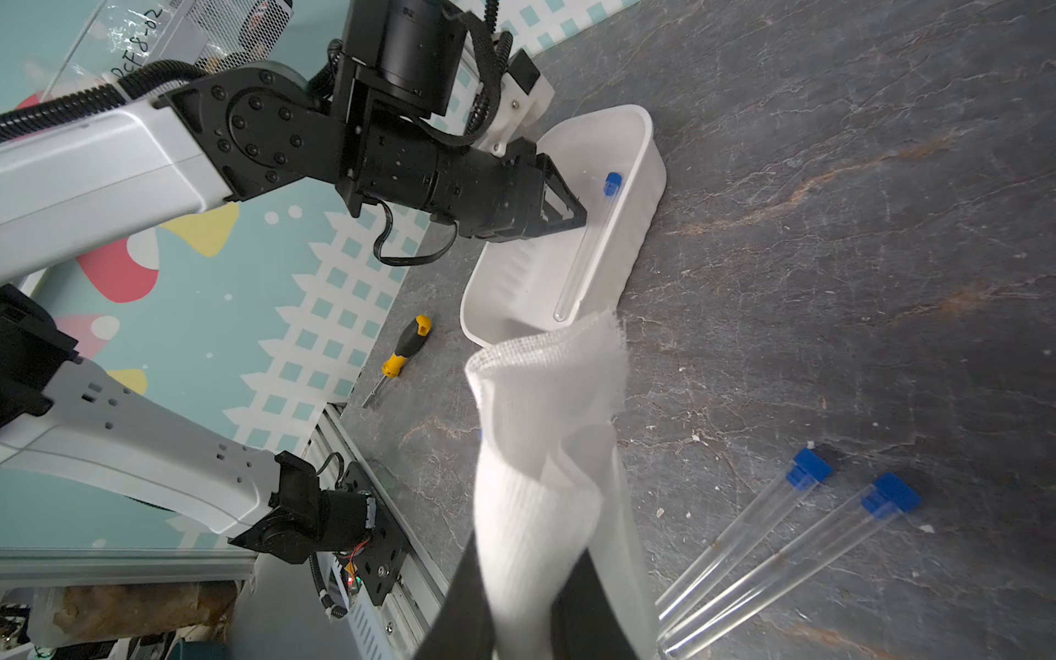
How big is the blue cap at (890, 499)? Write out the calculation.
Physical span ≈ 2.1 cm
Endpoints: (876, 517), (905, 483)
Apparent span = √((905 - 876)² + (517 - 483)²) = 45 px
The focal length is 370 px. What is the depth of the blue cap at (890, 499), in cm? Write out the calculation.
Distance from the camera = focal length × physical span / apparent span = 370 × 2.1 / 45 = 17.3 cm
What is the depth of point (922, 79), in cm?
24.9
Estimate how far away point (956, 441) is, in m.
0.184
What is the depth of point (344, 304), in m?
0.722
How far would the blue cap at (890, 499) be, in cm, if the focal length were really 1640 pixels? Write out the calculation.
Distance from the camera = focal length × physical span / apparent span = 1640 × 2.1 / 45 = 76.5 cm
